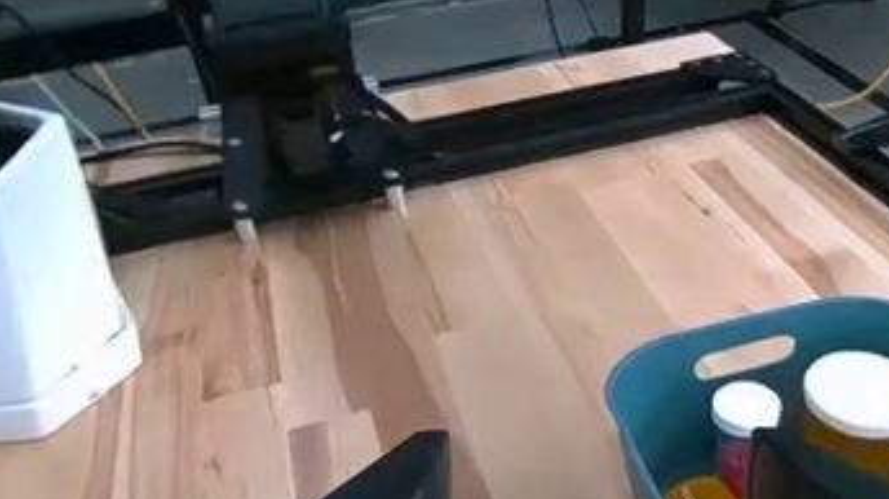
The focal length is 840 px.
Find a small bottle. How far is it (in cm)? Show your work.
Location: (748, 407)
Opposite edges: (718, 473), (757, 383)
Apparent size = sqrt((757 - 718)^2 + (473 - 383)^2) = 98 px
True size: about 4.0 cm
Depth = focal length * true size / apparent size = 840 * 4.0 / 98 = 34.3 cm
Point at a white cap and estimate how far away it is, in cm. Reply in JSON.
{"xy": [867, 399], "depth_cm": 32.8}
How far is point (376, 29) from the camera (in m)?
3.24
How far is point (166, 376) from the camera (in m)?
0.48
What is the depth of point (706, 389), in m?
0.36
